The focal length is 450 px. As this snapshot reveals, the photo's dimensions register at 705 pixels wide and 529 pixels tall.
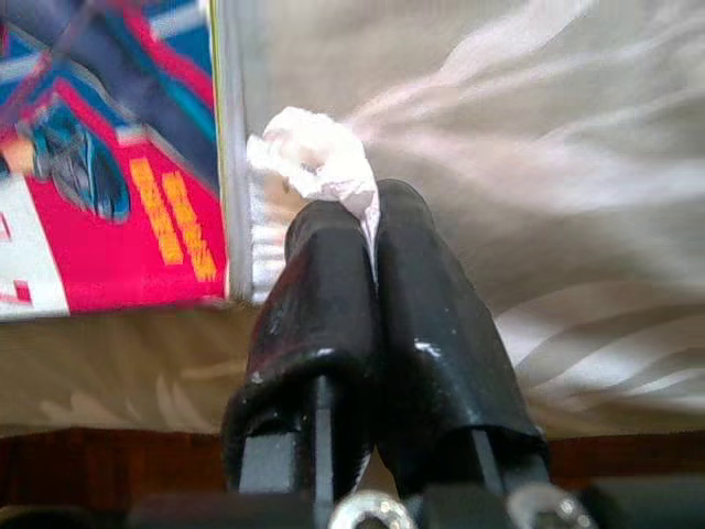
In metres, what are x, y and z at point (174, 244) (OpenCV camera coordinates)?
(-0.048, -0.005, 0.119)

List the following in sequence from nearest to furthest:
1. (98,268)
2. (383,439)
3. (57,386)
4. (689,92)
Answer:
(383,439) → (689,92) → (98,268) → (57,386)

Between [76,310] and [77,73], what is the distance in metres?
0.066

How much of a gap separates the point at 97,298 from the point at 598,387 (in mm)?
140

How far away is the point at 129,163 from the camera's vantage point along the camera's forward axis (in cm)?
12.1

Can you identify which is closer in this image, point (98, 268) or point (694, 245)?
point (694, 245)

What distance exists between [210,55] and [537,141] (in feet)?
0.263

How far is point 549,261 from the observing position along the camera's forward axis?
0.353ft

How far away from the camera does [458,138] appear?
10.6 cm

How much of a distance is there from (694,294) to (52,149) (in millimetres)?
173

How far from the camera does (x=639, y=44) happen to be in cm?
9.6

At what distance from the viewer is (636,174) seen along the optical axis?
0.101 m

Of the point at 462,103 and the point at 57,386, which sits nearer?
the point at 462,103

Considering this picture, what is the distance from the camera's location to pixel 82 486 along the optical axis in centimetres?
86.9

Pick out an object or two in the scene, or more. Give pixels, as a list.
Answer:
- crumpled white tissue (314,161)

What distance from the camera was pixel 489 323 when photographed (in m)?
0.069

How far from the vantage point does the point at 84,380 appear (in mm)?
166

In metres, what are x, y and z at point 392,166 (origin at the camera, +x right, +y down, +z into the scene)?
(0.010, -0.023, 0.108)
